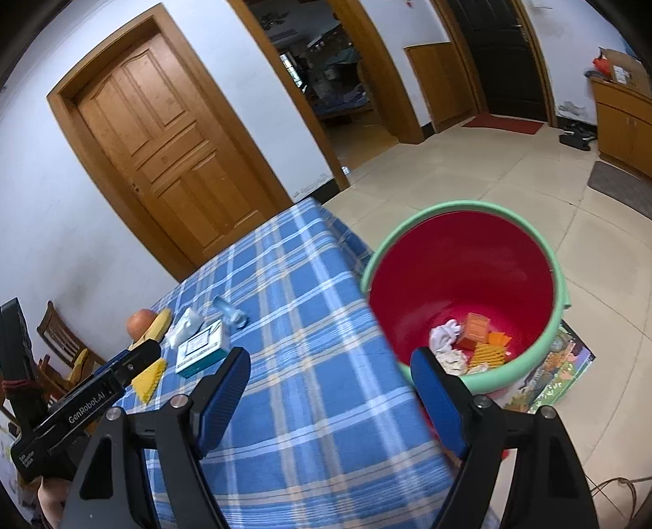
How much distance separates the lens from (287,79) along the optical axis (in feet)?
4.39

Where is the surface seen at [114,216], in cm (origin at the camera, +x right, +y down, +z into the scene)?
(-133.6, -33.4, 118.3)

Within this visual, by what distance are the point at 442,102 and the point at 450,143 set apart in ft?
1.92

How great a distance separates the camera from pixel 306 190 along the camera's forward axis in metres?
1.75

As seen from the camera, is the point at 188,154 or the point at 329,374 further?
the point at 188,154

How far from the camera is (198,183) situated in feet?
5.23

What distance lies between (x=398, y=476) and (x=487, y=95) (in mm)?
3090

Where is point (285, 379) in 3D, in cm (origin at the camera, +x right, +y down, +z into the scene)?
(-3.8, 10.7, 21.9)

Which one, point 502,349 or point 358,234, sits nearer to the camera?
point 502,349

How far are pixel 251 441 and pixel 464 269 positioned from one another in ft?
1.23

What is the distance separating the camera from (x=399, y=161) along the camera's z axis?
6.099 ft

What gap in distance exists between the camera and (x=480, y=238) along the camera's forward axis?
30.9 cm

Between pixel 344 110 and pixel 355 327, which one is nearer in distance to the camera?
pixel 355 327

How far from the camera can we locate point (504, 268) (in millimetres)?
306

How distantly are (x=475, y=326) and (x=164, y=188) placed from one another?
75.30 inches

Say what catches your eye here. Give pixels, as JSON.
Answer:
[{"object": "wooden chair", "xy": [59, 339]}, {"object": "printed mat", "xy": [561, 377]}]

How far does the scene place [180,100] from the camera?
49.60 inches

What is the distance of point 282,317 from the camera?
0.28 meters
